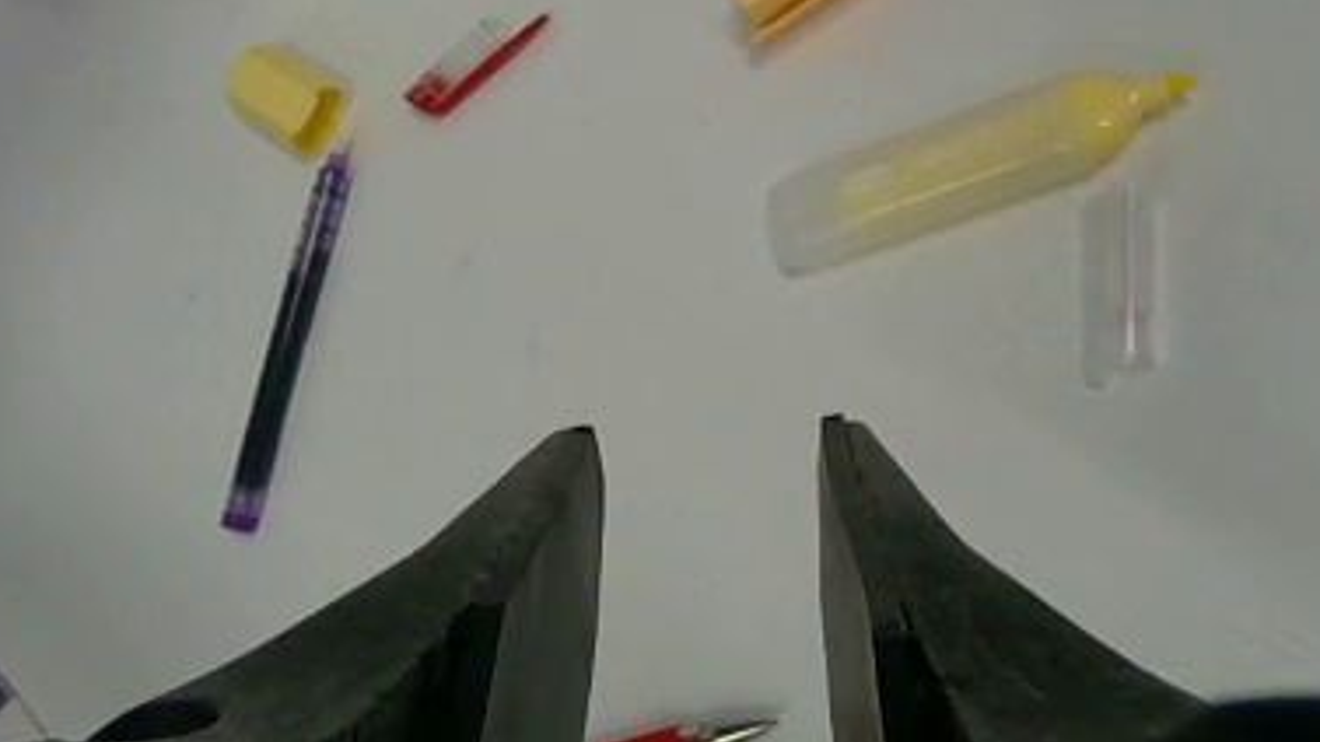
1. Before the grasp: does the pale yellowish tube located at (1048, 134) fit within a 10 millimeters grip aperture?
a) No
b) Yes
a
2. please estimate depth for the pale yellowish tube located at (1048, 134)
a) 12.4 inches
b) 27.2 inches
a
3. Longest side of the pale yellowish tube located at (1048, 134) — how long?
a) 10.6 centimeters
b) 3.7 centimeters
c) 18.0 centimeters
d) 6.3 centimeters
a
